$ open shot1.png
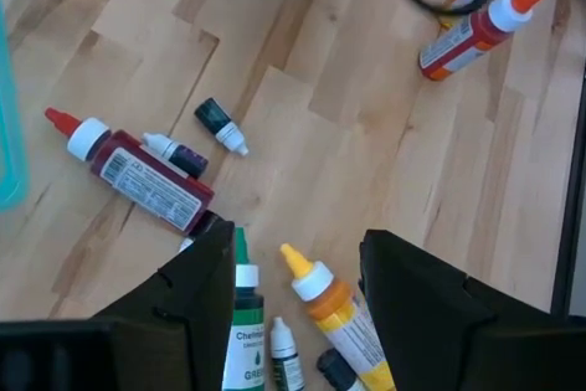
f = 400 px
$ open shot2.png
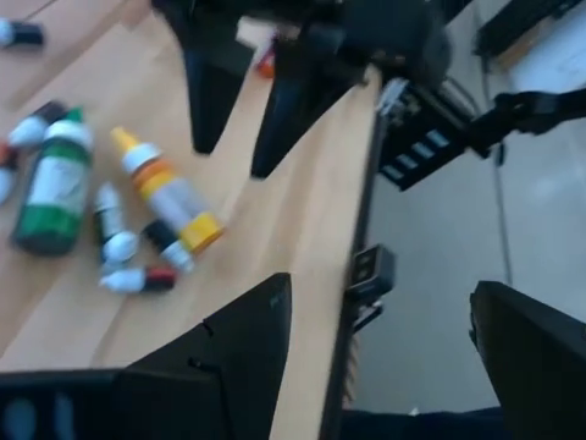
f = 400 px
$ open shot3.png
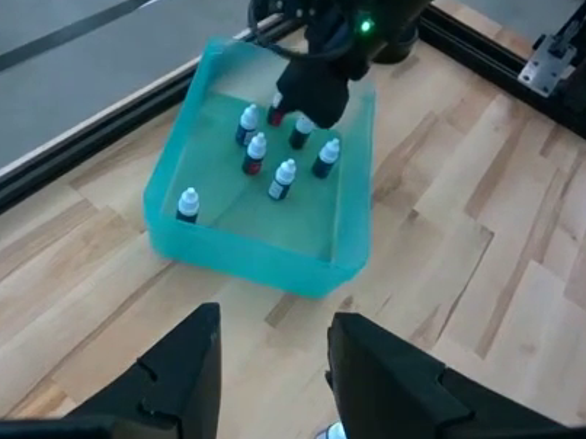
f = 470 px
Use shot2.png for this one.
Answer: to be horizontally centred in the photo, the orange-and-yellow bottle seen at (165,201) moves right.
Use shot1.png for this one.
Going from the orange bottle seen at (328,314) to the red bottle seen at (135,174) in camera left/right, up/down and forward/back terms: 124 mm to the left, 94 mm up and 17 mm back.
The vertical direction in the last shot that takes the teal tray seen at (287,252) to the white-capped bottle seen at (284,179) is up.
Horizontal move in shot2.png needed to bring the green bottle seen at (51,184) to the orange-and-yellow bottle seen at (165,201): right.
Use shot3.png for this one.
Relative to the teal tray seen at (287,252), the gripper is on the left.
